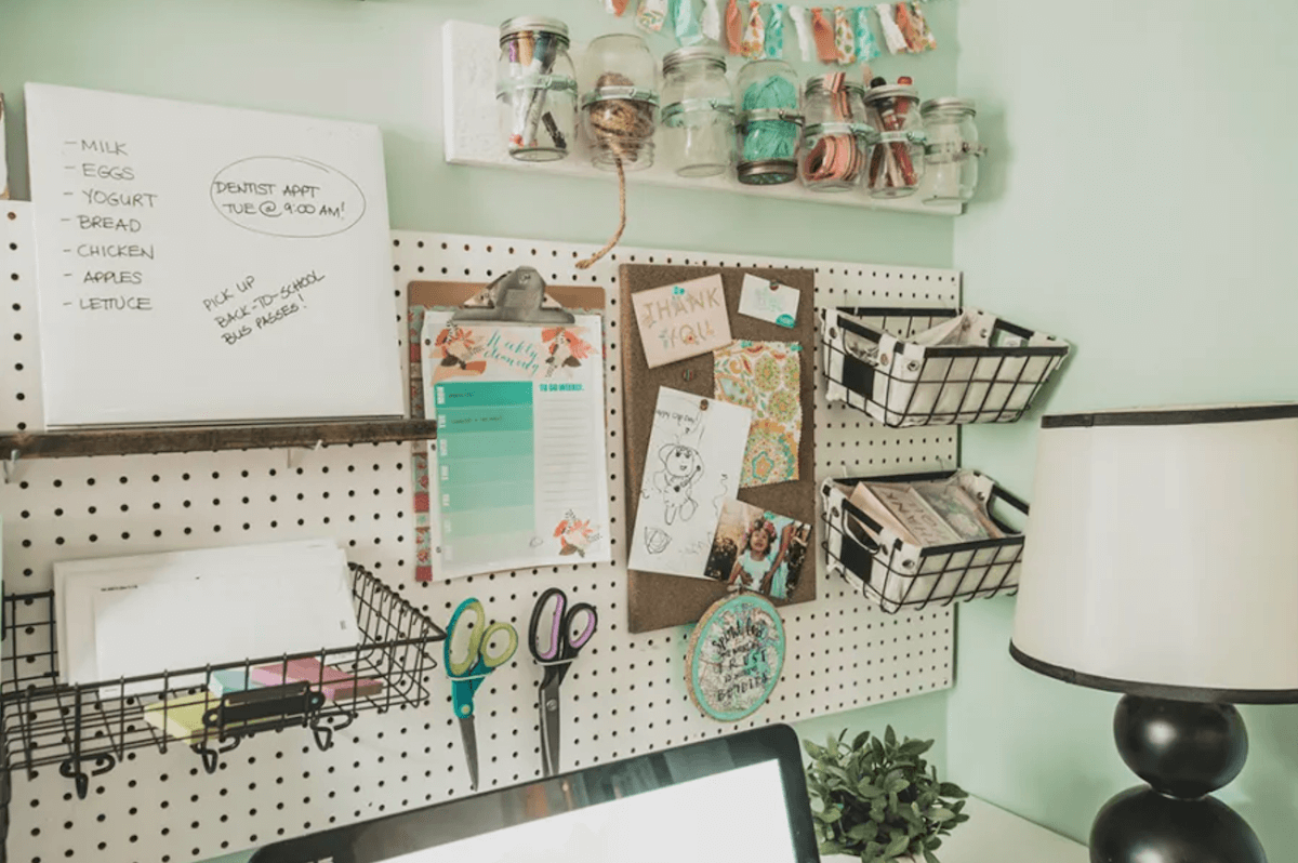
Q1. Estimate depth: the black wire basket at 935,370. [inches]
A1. approx. 55.0 in

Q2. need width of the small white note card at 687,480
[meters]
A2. approx. 0.106 m

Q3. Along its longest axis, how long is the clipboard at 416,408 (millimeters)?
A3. approx. 340 mm

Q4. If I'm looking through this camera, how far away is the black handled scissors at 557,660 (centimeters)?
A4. approx. 129.7 cm

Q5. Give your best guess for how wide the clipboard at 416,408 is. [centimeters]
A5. approx. 20.1 cm

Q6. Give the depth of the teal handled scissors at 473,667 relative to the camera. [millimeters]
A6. approx. 1222 mm

